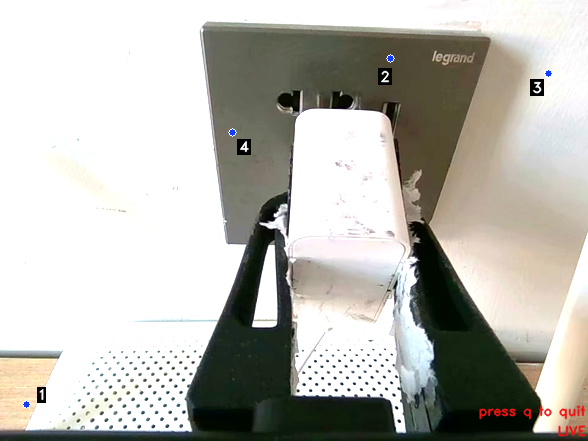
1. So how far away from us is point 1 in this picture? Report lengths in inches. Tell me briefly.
Maybe 8.7 inches.
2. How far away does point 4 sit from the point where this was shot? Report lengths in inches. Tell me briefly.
Somewhere near 5.5 inches.
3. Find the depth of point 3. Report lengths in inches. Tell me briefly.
About 5.2 inches.
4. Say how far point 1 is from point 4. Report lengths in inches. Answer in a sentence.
My estimate is 7.9 inches.
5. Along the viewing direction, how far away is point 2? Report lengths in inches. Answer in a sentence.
It's roughly 4.8 inches from the lens.
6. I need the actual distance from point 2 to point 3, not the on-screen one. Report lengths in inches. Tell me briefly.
Approximately 2.3 inches.
